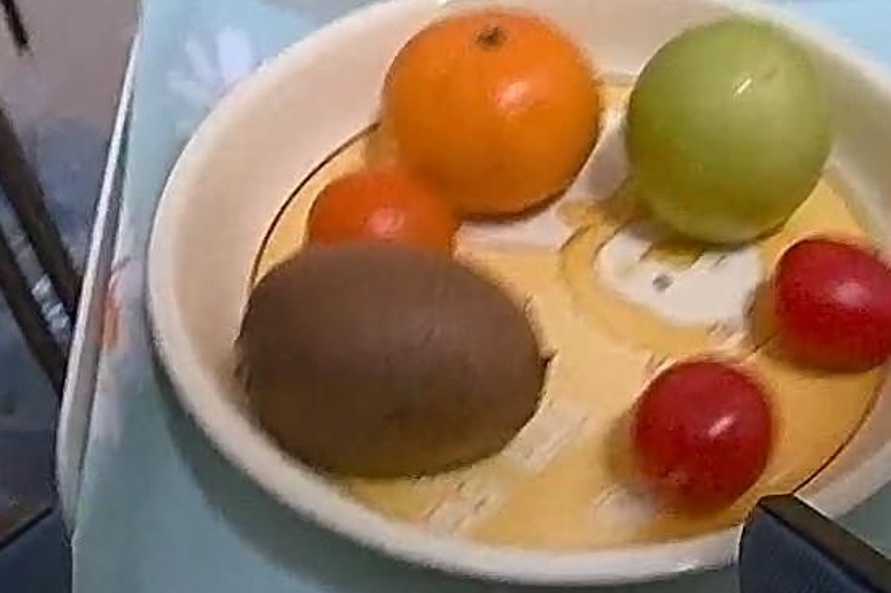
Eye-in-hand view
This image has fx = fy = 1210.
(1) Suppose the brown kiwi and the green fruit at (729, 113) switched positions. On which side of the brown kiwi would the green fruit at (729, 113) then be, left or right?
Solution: left
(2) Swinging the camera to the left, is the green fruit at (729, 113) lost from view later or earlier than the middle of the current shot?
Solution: earlier
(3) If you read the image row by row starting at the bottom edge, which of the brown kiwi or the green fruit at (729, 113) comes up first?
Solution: the brown kiwi
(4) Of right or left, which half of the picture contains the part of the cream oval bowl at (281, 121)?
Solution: left
